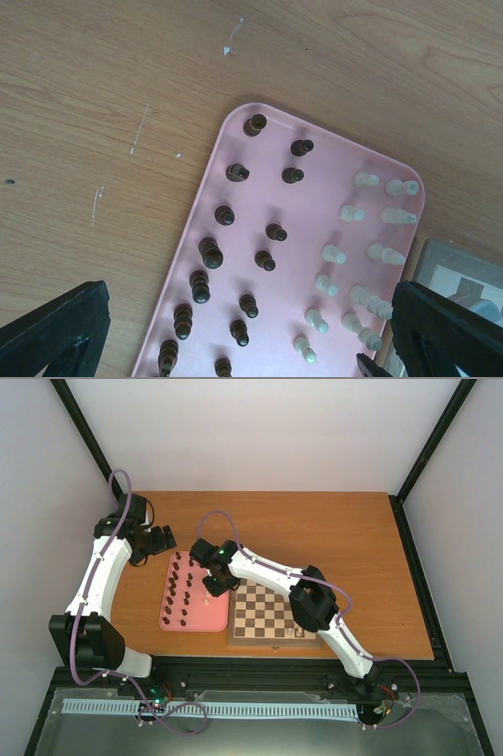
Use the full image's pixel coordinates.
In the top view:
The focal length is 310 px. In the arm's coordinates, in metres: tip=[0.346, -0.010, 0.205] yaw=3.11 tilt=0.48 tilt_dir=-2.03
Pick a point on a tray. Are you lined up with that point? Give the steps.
Tray: at (306, 204)
Going straight down, the gripper lands at: (207, 228)
Gap right in the image ≈ 0.096 m
Gap up in the image ≈ 0.020 m
Image right, in the arm's axes = (cos(yaw), sin(yaw)) = (cos(3.11), sin(3.11)) = (-1.000, 0.032)
Image up, in the arm's axes = (-sin(yaw), cos(yaw)) = (-0.032, -1.000)
Move = gap right × image right + gap up × image up = 0.096 × (-1.000, 0.032) + 0.020 × (-0.032, -1.000) = (-0.097, -0.017) m
Target = tip + move = (0.346, -0.010) + (-0.097, -0.017) = (0.249, -0.027) m
Length of the move = √((-0.097)² + (-0.017)²) = 0.098 m
Lined up (within 0.02 m)? 0.098 ≥ 0.02, so no
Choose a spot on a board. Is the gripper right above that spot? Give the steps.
Board: at (463, 276)
Going straight down, the gripper lands at: (207, 228)
Gap right in the image ≈ 0.261 m
Gap up in the image ≈ -0.055 m
Image right, in the arm's axes = (cos(yaw), sin(yaw)) = (cos(3.11), sin(3.11)) = (-1.000, 0.032)
Image up, in the arm's axes = (-sin(yaw), cos(yaw)) = (-0.032, -1.000)
Move = gap right × image right + gap up × image up = 0.261 × (-1.000, 0.032) + (-0.055) × (-0.032, -1.000) = (-0.259, 0.063) m
Target = tip + move = (0.346, -0.010) + (-0.259, 0.063) = (0.087, 0.053) m
Length of the move = √((-0.259)² + 0.063²) = 0.267 m
Lined up (within 0.02 m)? 0.267 ≥ 0.02, so no
